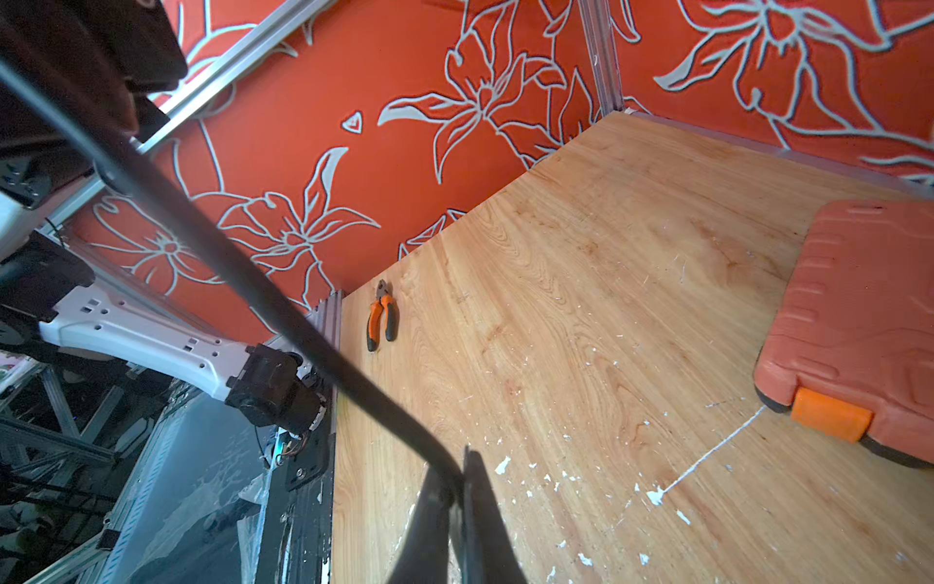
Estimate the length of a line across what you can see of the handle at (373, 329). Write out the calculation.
Physical size ≈ 7.9 cm
Edges: (370, 351), (377, 301)
Size in pixels = √((377 − 370)² + (351 − 301)²) = 50 px
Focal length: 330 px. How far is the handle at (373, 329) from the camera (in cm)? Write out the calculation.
Depth = focal length × physical size / size in pixels = 330 × 7.9 / 50 = 52.1 cm
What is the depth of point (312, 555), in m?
0.349
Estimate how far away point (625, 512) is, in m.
0.297
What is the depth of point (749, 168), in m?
0.494
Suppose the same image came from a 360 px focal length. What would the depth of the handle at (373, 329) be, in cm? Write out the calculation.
Depth = focal length × physical size / size in pixels = 360 × 7.9 / 50 = 56.9 cm
